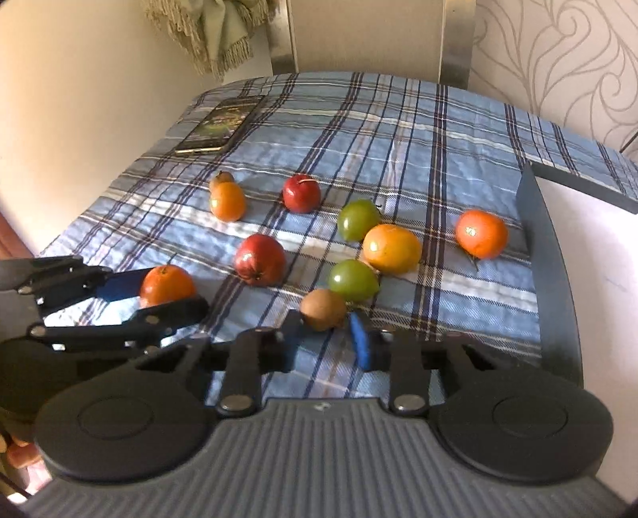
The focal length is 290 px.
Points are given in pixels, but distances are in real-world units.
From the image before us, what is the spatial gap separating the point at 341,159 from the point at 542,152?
27.2cm

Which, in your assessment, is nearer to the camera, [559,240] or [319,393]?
[319,393]

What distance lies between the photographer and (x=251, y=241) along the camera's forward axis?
18.4cm

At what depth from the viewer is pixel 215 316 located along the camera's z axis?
0.580ft

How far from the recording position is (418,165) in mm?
276

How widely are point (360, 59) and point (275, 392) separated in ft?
1.798

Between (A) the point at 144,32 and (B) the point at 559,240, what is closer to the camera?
(B) the point at 559,240

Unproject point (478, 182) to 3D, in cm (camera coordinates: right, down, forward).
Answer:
(15.0, -6.1, 25.6)

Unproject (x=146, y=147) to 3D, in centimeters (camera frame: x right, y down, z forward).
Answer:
(-34.6, -18.9, 47.8)

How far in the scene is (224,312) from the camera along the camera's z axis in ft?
0.586

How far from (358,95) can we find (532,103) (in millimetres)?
376

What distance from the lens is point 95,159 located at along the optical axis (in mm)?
386

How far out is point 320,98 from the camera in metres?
0.393

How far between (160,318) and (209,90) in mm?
510

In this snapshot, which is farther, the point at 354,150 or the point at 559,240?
the point at 354,150

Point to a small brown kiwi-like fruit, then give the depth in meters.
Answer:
[323, 307], 0.157 meters

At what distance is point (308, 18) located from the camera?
44.0cm

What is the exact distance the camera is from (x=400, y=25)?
39.7 centimetres
